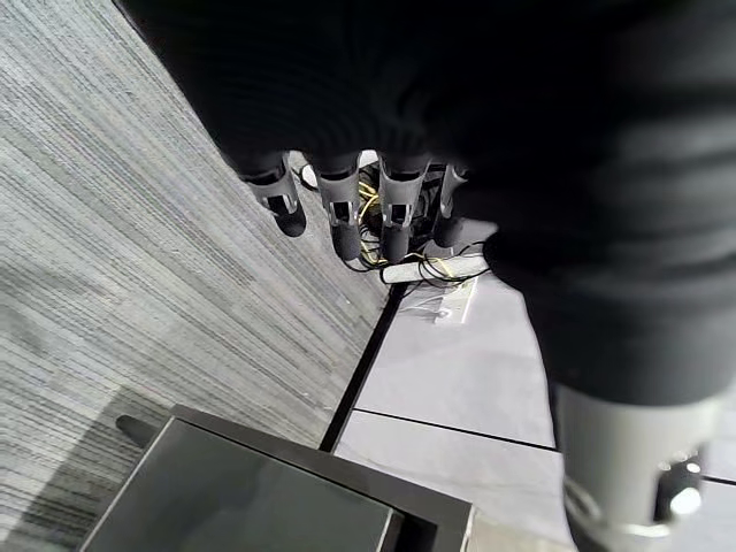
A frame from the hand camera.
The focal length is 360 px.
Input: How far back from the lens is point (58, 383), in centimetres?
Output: Depth: 50.8 centimetres.
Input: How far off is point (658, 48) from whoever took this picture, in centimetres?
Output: 3.6 centimetres.
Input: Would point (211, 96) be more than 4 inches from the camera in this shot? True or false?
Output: false
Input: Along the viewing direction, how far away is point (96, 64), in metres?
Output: Looks like 0.529 metres.
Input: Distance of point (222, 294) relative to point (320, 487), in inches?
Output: I'd say 19.8 inches.
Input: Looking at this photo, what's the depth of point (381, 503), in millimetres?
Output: I'd say 245 millimetres.
